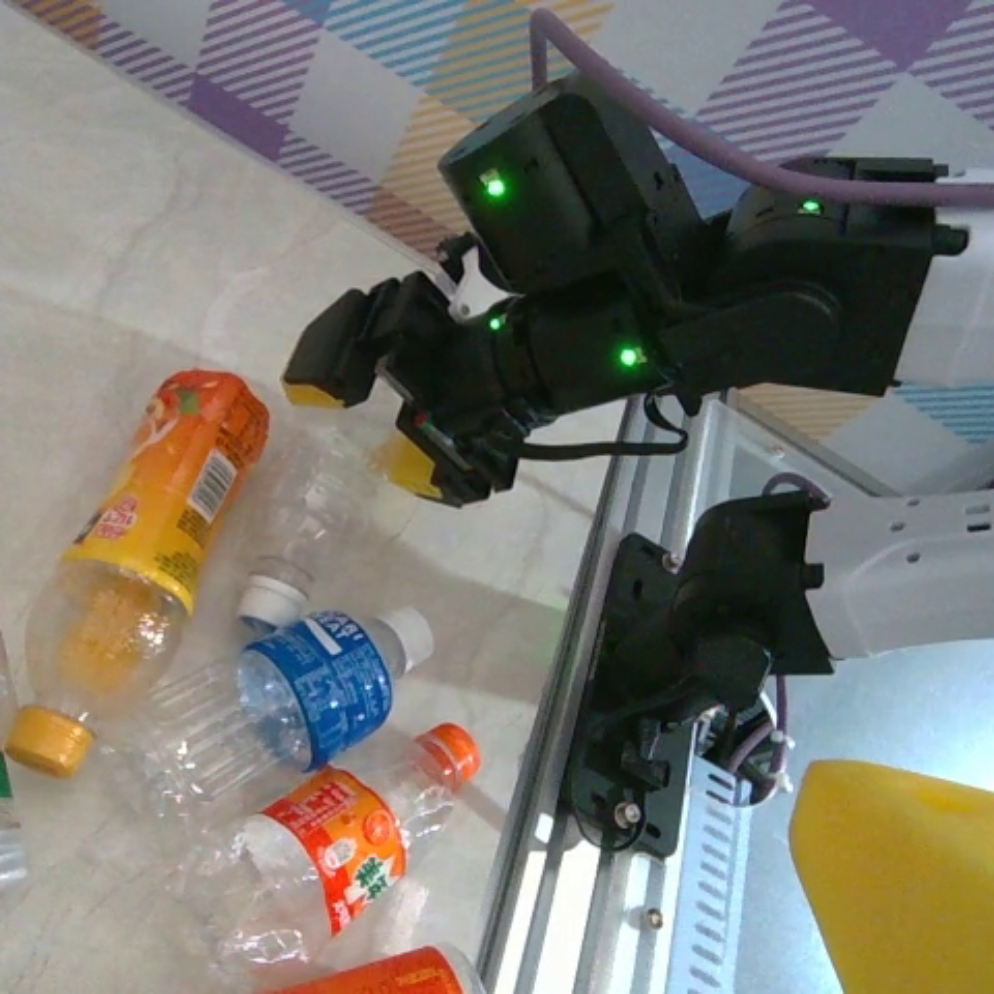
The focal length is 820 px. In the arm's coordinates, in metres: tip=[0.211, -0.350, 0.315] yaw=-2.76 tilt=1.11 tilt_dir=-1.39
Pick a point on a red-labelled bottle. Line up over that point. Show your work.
Red-labelled bottle: at (338, 850)
Going straight down, the gripper lands at: (104, 991)
Offset right in the image ≈ 0.076 m
Offset up in the image ≈ 0.047 m
Image right, in the arm's axes = (cos(yaw), sin(yaw)) = (cos(-2.76), sin(-2.76)) = (-0.928, -0.372)
Image up, in the arm's axes = (-sin(yaw), cos(yaw)) = (0.372, -0.928)
Move = offset right × image right + offset up × image up = 0.076 × (-0.928, -0.372) + 0.047 × (0.372, -0.928) = (-0.053, -0.072) m
New position = tip + move = (0.211, -0.350) + (-0.053, -0.072) = (0.158, -0.422) m
Length of the move = √((-0.053)² + (-0.072)²) = 0.089 m
Lined up before the move (within 0.02 m)? 0.089 ≥ 0.02, so no
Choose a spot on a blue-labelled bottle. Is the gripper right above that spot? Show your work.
Blue-labelled bottle: at (317, 692)
Going straight down, the gripper lands at: (104, 991)
Offset right in the image ≈ 0.062 m
Offset up in the image ≈ 0.109 m
Image right, in the arm's axes = (cos(yaw), sin(yaw)) = (cos(-2.76), sin(-2.76)) = (-0.928, -0.372)
Image up, in the arm's axes = (-sin(yaw), cos(yaw)) = (0.372, -0.928)
Move = offset right × image right + offset up × image up = 0.062 × (-0.928, -0.372) + 0.109 × (0.372, -0.928) = (-0.017, -0.124) m
New position = tip + move = (0.211, -0.350) + (-0.017, -0.124) = (0.194, -0.474) m
Length of the move = √((-0.017)² + (-0.124)²) = 0.125 m
Lined up (within 0.02 m)? 0.125 ≥ 0.02, so no
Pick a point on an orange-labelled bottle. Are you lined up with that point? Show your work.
Orange-labelled bottle: at (154, 520)
Going straight down, the gripper lands at: (104, 991)
Offset right in the image ≈ -0.017 m (measured parallel to the ground, though from here the point appears right of the landing spot)
Offset up in the image ≈ 0.176 m
Image right, in the arm's axes = (cos(yaw), sin(yaw)) = (cos(-2.76), sin(-2.76)) = (-0.928, -0.372)
Image up, in the arm's axes = (-sin(yaw), cos(yaw)) = (0.372, -0.928)
Move = offset right × image right + offset up × image up = -0.017 × (-0.928, -0.372) + 0.176 × (0.372, -0.928) = (0.081, -0.157) m
New position = tip + move = (0.211, -0.350) + (0.081, -0.157) = (0.292, -0.507) m
Length of the move = √(0.081² + (-0.157)²) = 0.177 m
Lined up (within 0.02 m)? 0.177 ≥ 0.02, so no
